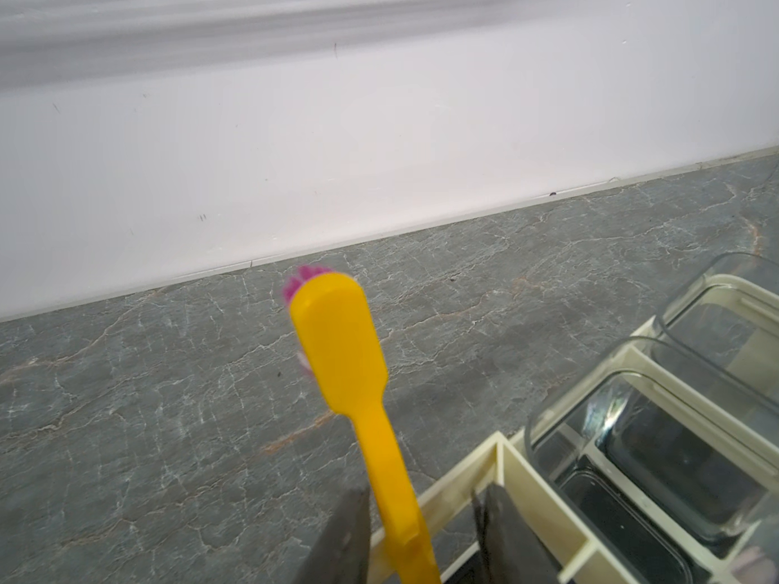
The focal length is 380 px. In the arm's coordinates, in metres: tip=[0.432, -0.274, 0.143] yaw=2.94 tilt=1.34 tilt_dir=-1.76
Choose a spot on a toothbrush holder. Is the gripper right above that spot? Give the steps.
Toothbrush holder: pixel (509, 470)
Going straight down, the gripper lands at: (417, 509)
Offset right in the image ≈ 0.028 m
Offset up in the image ≈ 0.018 m
Image right, in the arm's axes = (cos(yaw), sin(yaw)) = (cos(2.94), sin(2.94)) = (-0.980, 0.200)
Image up, in the arm's axes = (-sin(yaw), cos(yaw)) = (-0.200, -0.980)
Move = offset right × image right + offset up × image up = 0.028 × (-0.980, 0.200) + 0.018 × (-0.200, -0.980) = (-0.031, -0.012) m
Target = tip + move = (0.432, -0.274) + (-0.031, -0.012) = (0.401, -0.286) m
Length of the move = √((-0.031)² + (-0.012)²) = 0.033 m
Lined up (within 0.02 m)? 0.033 ≥ 0.02, so no
